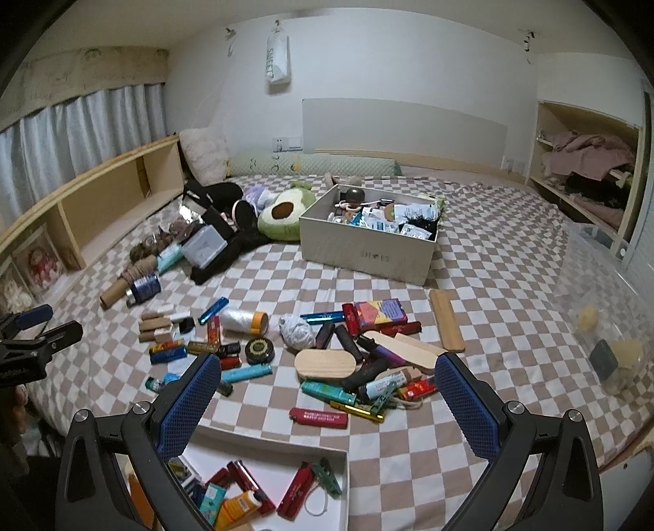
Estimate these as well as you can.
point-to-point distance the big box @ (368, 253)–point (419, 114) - 104 centimetres
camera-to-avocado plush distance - 66 centimetres
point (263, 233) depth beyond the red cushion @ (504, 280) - No red cushion in view
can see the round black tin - Yes
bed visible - Yes
